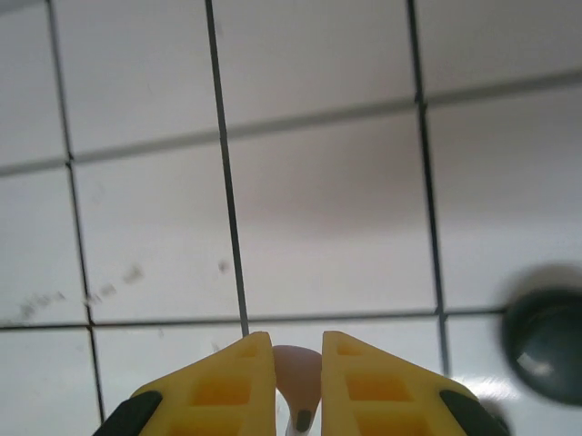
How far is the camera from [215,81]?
0.19 meters

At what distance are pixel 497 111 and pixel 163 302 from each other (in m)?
0.20

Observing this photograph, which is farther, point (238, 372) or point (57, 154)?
point (57, 154)

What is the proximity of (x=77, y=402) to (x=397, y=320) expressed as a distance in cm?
20.2

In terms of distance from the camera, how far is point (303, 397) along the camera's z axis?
92 millimetres

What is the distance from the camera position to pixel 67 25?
8.20 inches

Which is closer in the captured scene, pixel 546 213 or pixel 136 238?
pixel 546 213

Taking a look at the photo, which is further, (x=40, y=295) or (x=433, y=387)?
(x=40, y=295)

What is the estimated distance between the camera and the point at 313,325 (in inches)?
7.25

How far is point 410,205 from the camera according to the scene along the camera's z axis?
17.0 centimetres

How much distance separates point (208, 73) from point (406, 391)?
0.18m

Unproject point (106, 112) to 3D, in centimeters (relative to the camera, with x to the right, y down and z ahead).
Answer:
(-10.6, -6.3, 20.5)

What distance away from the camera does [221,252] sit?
19.4cm

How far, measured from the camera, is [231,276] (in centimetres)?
19.3

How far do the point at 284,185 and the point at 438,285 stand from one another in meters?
0.09

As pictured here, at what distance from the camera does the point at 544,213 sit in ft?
0.52

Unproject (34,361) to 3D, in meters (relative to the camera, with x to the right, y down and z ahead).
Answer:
(-0.164, 0.090, 0.228)
